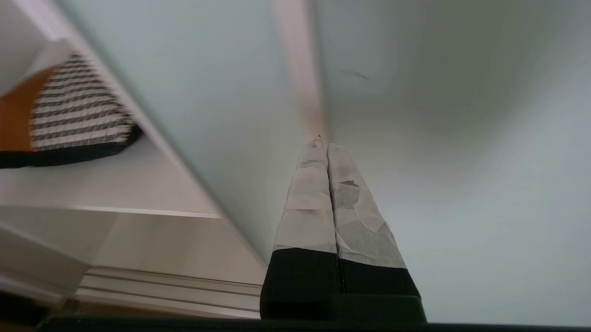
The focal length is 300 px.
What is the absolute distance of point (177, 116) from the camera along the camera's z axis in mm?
225

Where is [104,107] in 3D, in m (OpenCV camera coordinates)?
(-0.352, -0.111, 0.538)

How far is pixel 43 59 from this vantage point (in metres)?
0.723

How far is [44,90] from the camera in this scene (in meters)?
0.603

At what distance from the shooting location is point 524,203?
0.755 feet

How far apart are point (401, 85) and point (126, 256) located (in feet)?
3.761

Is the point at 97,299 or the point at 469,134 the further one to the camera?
the point at 97,299

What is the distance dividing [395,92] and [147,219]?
1140 millimetres

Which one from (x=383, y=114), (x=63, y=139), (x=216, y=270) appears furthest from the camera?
(x=216, y=270)

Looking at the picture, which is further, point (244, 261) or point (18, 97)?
point (244, 261)

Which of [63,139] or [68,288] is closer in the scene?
[63,139]

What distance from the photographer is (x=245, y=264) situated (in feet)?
3.127

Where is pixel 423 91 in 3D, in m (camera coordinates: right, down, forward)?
(0.069, -0.042, 0.163)

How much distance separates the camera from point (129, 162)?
62.9cm

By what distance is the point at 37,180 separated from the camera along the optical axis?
2.099ft

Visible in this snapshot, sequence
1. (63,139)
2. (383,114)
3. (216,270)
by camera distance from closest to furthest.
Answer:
1. (383,114)
2. (63,139)
3. (216,270)

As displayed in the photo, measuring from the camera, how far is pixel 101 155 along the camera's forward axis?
0.594m

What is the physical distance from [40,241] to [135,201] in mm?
555

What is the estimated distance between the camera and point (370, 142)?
19.2 cm

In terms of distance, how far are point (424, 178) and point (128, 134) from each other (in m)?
0.489

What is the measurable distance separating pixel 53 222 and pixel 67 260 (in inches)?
6.00

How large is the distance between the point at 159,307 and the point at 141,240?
25.3 centimetres

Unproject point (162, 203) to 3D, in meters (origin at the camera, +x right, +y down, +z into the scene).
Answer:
(-0.252, 0.065, 0.552)
